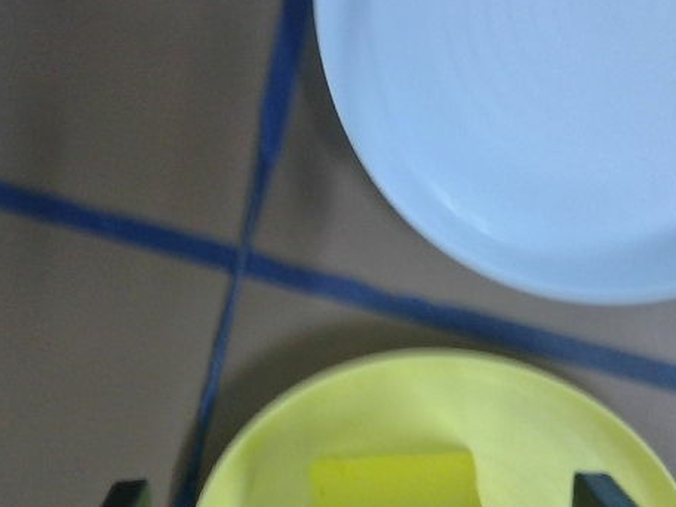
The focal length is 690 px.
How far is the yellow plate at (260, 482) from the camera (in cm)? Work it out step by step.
Physical span ≈ 17.3 cm
Opposite edges: (211, 473), (669, 473)
Apparent span = 669 − 211 = 458 px
Distance = focal length × physical span / apparent span = 690 × 17.3 / 458 = 26.1 cm
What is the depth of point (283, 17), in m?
0.246
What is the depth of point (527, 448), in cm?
26.5
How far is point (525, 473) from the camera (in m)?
0.267
